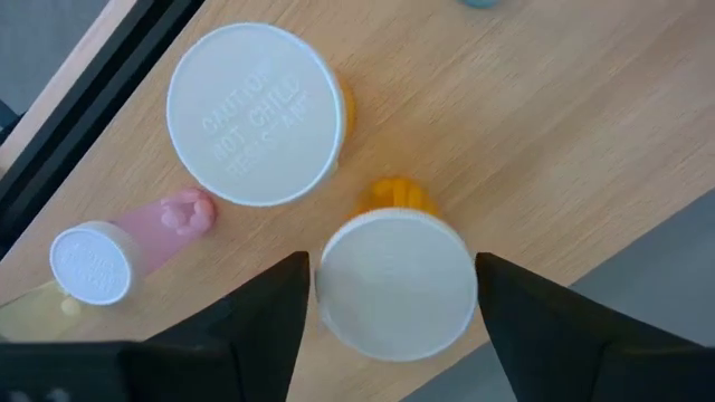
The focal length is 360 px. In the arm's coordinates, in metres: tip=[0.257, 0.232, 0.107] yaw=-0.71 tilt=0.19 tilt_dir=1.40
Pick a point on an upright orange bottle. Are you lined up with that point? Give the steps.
Upright orange bottle: pixel (393, 280)
Where the gripper would land: (394, 267)
Error right in the image ≈ 0.000 m
Error up in the image ≈ 0.001 m
Image right, in the arm's axes = (cos(yaw), sin(yaw)) = (cos(-0.71), sin(-0.71)) = (0.758, -0.652)
Image up, in the arm's axes = (-sin(yaw), cos(yaw)) = (0.652, 0.758)
Move = error right · image right + error up · image up = 0.000 · (0.758, -0.652) + 0.001 · (0.652, 0.758) = (0.001, 0.001) m
Target = tip + move = (0.257, 0.232) + (0.001, 0.001) = (0.258, 0.233) m
Distance to move = √(0.001² + 0.001²) = 0.001 m
Lined up (within 0.02 m)? 0.001 < 0.02, so yes
